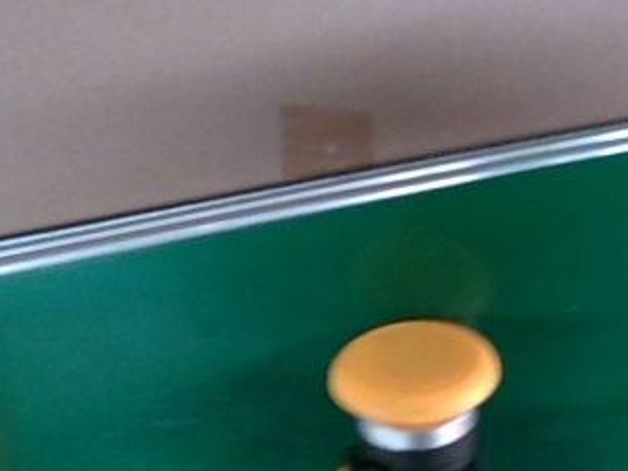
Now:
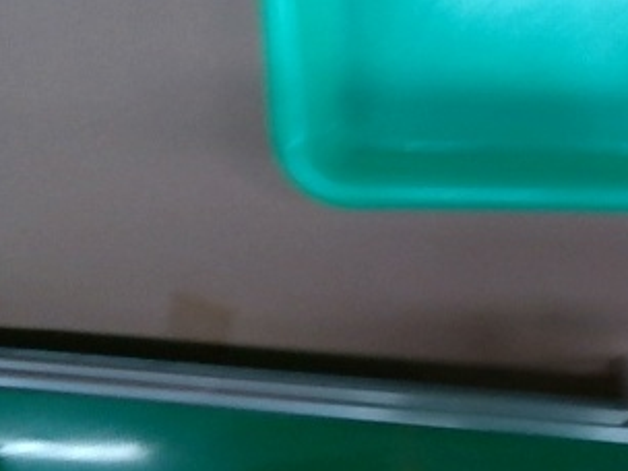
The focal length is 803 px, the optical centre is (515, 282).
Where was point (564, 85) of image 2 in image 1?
out of view
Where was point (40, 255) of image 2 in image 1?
[82, 102]
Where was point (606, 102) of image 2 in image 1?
out of view
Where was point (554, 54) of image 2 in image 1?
out of view
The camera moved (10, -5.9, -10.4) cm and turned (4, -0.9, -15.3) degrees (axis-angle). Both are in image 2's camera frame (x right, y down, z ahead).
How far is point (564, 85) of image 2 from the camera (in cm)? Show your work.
Match in image 1: out of view, so can't triangulate
Depth ≈ 31.9 cm
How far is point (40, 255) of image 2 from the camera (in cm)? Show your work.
Match in image 1: (82, 102)
Lens distortion: small
Corrected for the turn = (82, 102) rotated by (-4, 0.9, 15.3) degrees = (159, 58)
Shift in y = 58 − 255 = -197 px
Pixels from centre = 58 − 282 = -224 px
Depth = (focal length × move down − pixels from centre × move ahead) ÷ shift = (803 × (-5.9) − (-224) × (-10.4)) ÷ (-197) = (-4737.7 − 2329.6) ÷ (-197) = -7067.3 ÷ (-197) = 35.9 cm
